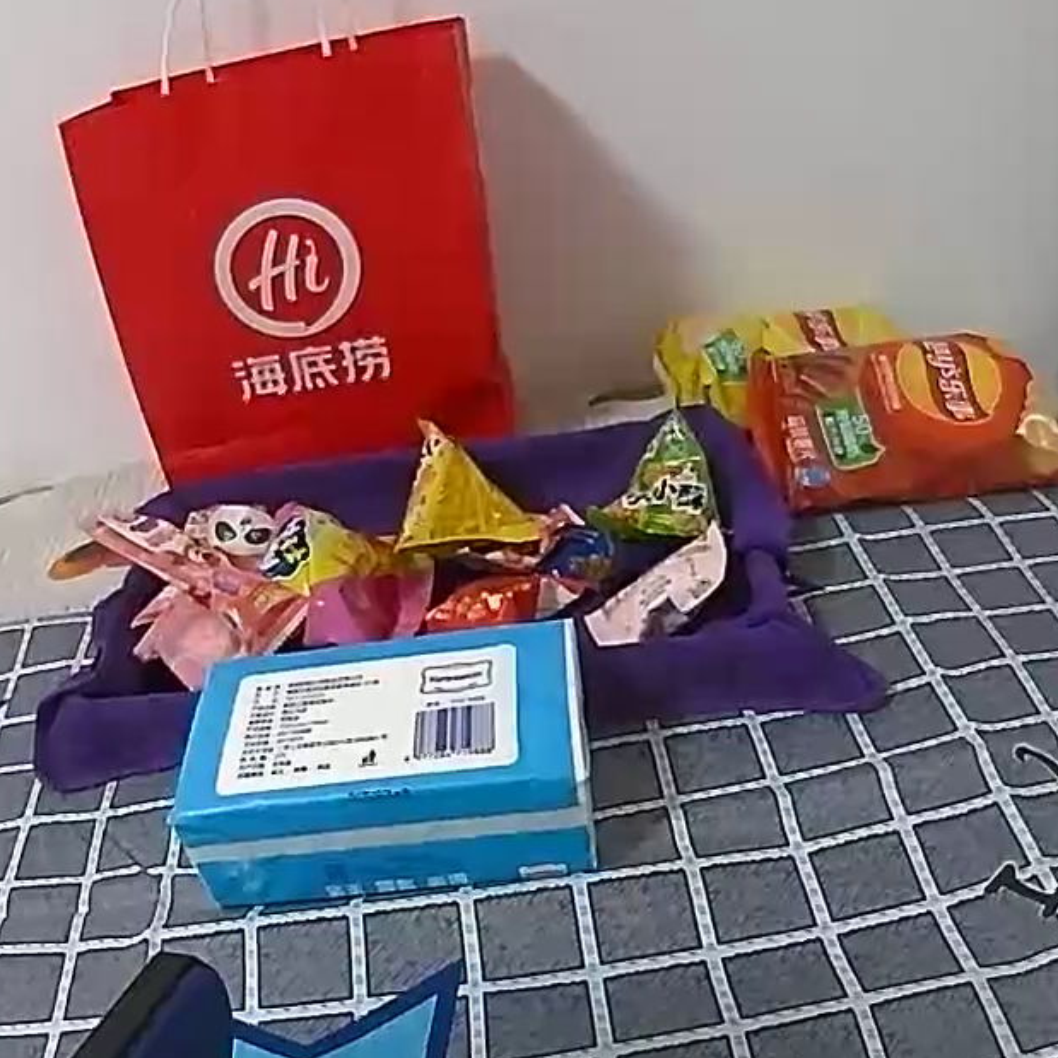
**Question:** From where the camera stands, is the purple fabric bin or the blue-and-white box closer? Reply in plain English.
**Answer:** That's the blue-and-white box.

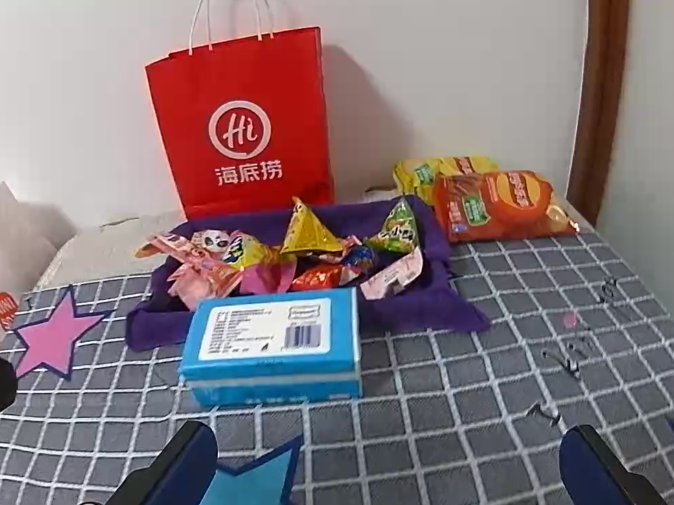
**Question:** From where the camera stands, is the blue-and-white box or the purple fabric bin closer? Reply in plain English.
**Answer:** That's the blue-and-white box.

